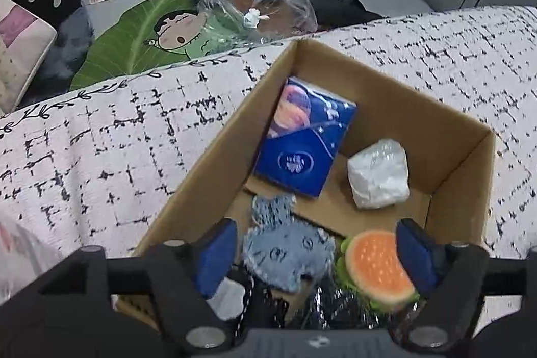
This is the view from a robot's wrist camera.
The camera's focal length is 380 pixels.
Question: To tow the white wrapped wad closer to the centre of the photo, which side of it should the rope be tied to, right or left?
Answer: left

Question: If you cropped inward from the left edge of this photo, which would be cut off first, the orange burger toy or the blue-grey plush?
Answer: the blue-grey plush

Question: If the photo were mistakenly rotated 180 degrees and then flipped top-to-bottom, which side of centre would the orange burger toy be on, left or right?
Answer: left

